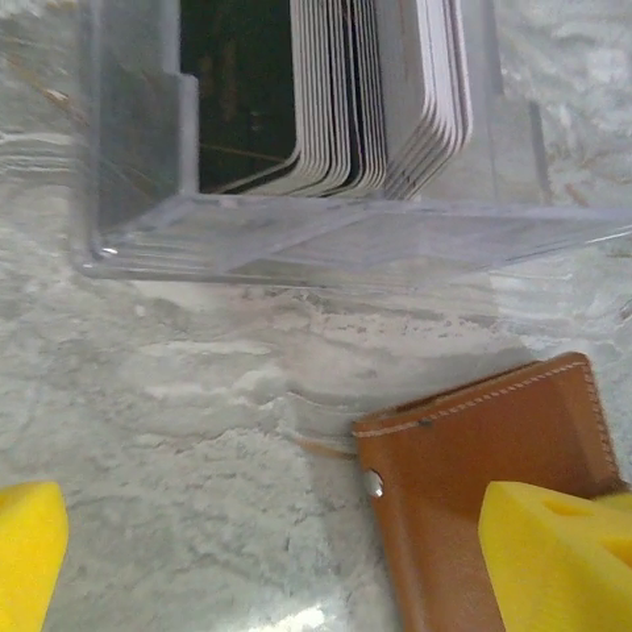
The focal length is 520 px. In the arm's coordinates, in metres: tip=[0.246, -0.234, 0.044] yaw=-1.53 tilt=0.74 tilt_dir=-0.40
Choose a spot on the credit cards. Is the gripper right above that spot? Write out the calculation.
Credit cards: pixel (377, 92)
Where the gripper would land: (220, 489)
Gap right in the picture: about 0.010 m
Gap up in the picture: about 0.071 m
Picture right, in the arm's axes = (cos(yaw), sin(yaw)) = (cos(-1.53), sin(-1.53)) = (0.041, -0.999)
Picture up, in the arm's axes = (-sin(yaw), cos(yaw)) = (0.999, 0.041)
Move = gap right * picture right + gap up * picture up = 0.010 * (0.041, -0.999) + 0.071 * (0.999, 0.041) = (0.071, -0.007) m
Goal = tip + move = (0.246, -0.234) + (0.071, -0.007) = (0.317, -0.241) m
Length of the move = sqrt(0.071^2 + (-0.007)^2) = 0.071 m
Lined up (within 0.02 m)? 0.071 >= 0.02, so no
